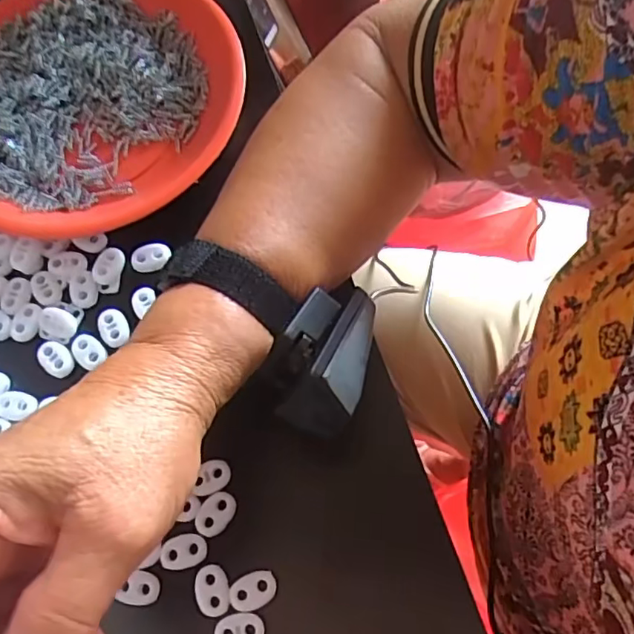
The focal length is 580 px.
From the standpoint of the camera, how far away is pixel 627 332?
0.761 ft

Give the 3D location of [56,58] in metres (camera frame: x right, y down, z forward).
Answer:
(-0.165, -0.162, 0.373)

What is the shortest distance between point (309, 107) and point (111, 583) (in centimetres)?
21.7

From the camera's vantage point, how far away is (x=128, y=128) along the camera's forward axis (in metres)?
0.362

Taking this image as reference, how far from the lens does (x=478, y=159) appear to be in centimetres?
28.1

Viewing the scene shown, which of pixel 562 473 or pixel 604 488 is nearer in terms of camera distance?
pixel 604 488

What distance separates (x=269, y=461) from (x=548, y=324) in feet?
0.596

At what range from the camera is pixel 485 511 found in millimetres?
377

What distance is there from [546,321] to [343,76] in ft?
0.586

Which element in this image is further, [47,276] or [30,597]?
[47,276]

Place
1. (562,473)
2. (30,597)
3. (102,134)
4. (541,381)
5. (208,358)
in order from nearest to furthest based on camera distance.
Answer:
(30,597)
(208,358)
(562,473)
(541,381)
(102,134)

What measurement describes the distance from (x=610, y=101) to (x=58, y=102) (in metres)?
0.310

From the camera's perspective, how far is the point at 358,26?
296 mm

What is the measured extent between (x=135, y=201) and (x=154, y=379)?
0.576 ft

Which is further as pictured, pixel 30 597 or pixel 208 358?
pixel 208 358

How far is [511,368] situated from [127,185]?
28.1 cm

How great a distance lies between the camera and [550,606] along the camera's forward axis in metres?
0.327

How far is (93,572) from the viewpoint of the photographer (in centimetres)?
16.2

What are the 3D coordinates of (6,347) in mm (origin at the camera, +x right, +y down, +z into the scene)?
(-172, 17, 314)

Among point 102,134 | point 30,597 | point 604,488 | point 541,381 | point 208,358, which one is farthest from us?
point 102,134

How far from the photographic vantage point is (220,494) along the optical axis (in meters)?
0.277

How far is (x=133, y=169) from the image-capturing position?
35.3cm

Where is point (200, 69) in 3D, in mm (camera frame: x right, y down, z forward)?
(-72, -152, 368)
